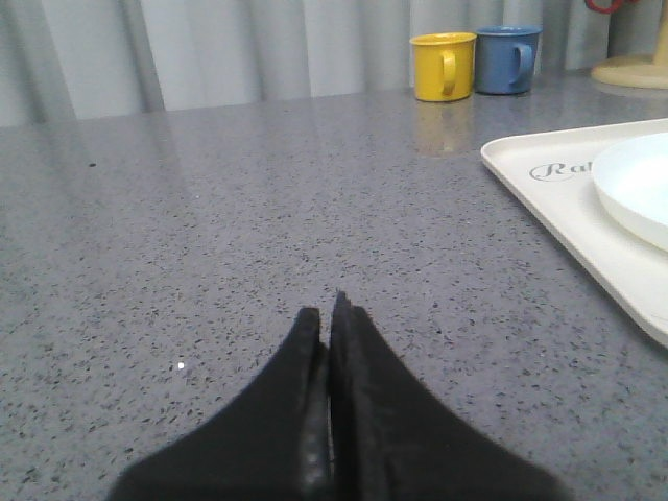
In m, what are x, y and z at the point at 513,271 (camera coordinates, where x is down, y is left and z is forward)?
(0.023, -0.092, 0.266)

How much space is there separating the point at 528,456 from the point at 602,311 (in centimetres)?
9.2

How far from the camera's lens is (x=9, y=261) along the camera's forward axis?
0.330 metres

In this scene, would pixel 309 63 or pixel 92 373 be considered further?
pixel 309 63

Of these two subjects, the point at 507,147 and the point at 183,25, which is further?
the point at 183,25

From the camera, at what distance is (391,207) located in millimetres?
351

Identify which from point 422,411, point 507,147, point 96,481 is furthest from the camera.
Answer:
point 507,147

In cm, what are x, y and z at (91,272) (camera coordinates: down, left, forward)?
(2.7, 14.5, 30.6)

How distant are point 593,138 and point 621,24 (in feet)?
1.188

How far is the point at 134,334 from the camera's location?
0.248 metres

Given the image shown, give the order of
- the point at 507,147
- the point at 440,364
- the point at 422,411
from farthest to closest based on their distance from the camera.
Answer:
the point at 507,147 → the point at 440,364 → the point at 422,411

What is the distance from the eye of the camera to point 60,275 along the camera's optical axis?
30.8 centimetres

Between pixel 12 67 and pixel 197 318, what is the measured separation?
586mm

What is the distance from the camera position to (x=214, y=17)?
638mm

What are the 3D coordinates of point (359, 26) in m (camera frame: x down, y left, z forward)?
(-0.257, -0.032, 0.658)

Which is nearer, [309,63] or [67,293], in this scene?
[67,293]

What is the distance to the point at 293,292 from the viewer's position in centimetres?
26.7

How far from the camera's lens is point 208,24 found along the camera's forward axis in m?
0.641

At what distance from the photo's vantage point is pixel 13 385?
0.732 ft

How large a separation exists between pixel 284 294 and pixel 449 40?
47.0 cm

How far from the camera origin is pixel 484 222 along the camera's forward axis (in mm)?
317

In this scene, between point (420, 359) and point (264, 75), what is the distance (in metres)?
0.554

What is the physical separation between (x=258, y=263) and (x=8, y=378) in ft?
0.426
